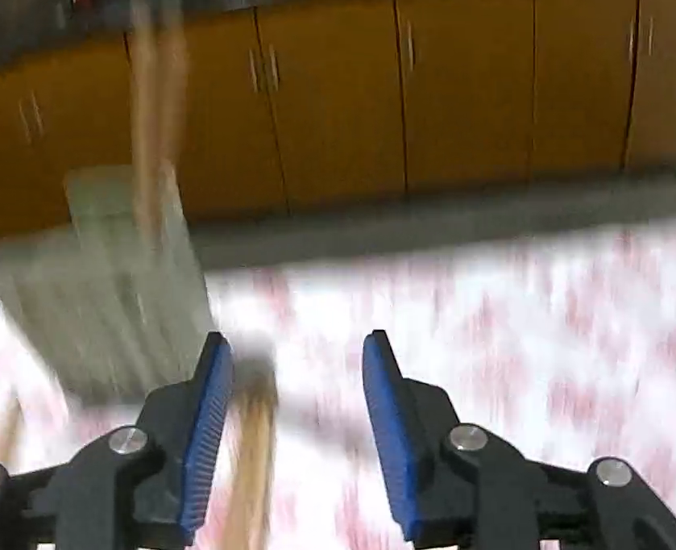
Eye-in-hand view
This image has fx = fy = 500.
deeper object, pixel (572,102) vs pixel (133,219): Pixel (572,102).
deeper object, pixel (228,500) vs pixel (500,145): Pixel (500,145).
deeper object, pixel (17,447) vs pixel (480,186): Pixel (480,186).
